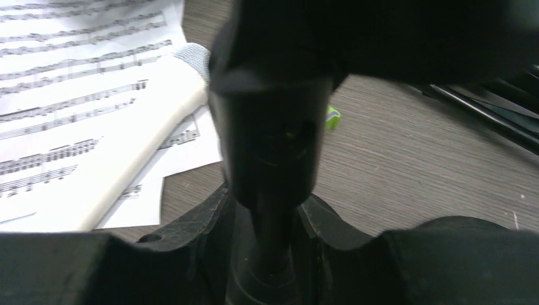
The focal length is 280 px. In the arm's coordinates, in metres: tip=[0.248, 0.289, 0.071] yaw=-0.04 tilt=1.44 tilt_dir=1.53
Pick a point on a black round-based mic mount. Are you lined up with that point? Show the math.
Black round-based mic mount: pixel (270, 147)
Going straight down, the gripper lands at: (261, 223)
Error right in the picture ~ 0.004 m
Error up in the picture ~ -0.024 m (measured in the arm's xy plane; from this camera angle, the point appears above the landing spot)
Picture right, in the arm's axes = (cos(yaw), sin(yaw)) = (cos(-0.04), sin(-0.04)) = (0.999, -0.040)
Picture up, in the arm's axes = (-sin(yaw), cos(yaw)) = (0.040, 0.999)
Move = error right * picture right + error up * picture up = 0.004 * (0.999, -0.040) + (-0.024) * (0.040, 0.999) = (0.003, -0.024) m
New position = tip + move = (0.248, 0.289) + (0.003, -0.024) = (0.251, 0.265) m
Distance to move = sqrt(0.003**2 + (-0.024)**2) = 0.024 m
Lined up (within 0.02 m)? 0.024 >= 0.02, so no
